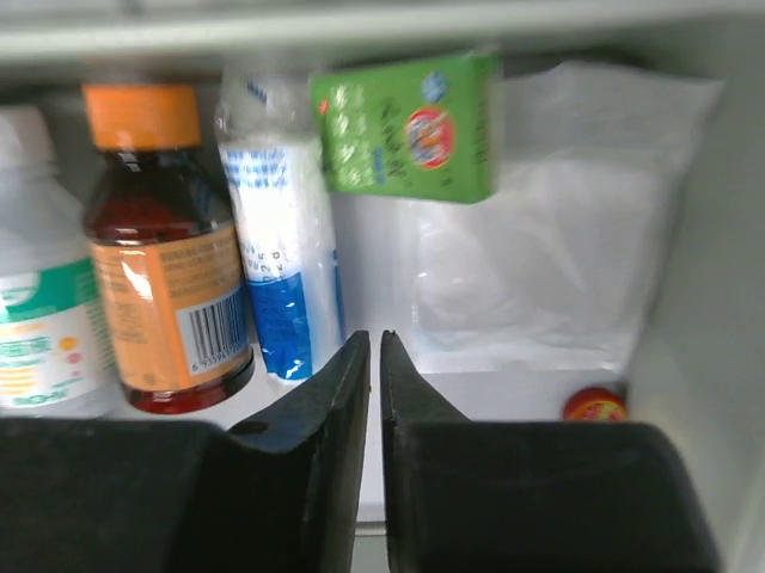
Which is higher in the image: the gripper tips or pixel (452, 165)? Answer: pixel (452, 165)
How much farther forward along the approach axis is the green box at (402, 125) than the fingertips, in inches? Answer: 1.1 in
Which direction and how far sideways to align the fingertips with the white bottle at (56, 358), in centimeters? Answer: left by 9.9 cm
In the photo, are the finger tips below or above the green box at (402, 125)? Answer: below
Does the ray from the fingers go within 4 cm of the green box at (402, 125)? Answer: no
